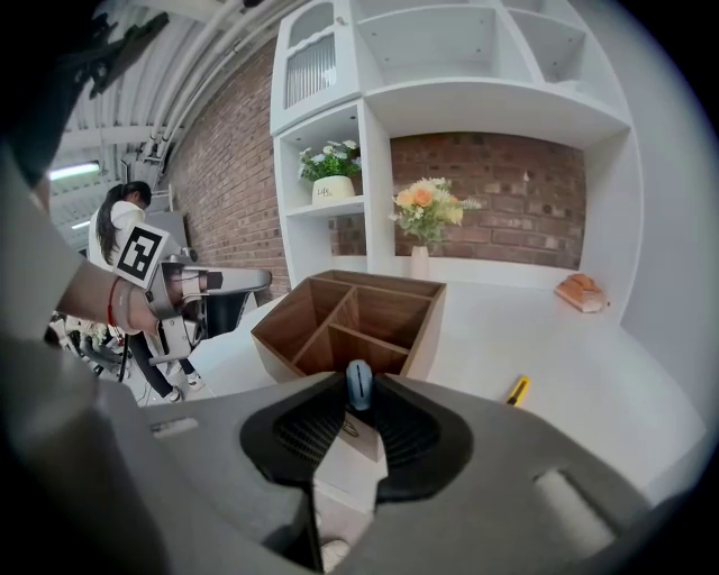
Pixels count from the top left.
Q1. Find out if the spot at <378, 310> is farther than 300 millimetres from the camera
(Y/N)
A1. N.

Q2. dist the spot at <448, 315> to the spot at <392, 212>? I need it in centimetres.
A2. 37.1 centimetres.

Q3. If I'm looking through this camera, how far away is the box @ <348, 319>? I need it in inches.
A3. 7.8 inches.

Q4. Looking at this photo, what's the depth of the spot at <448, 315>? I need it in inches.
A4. 13.3 inches.

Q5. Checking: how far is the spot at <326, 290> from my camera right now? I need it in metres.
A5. 0.236 metres.

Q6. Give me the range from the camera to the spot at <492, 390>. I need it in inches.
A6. 6.3 inches.

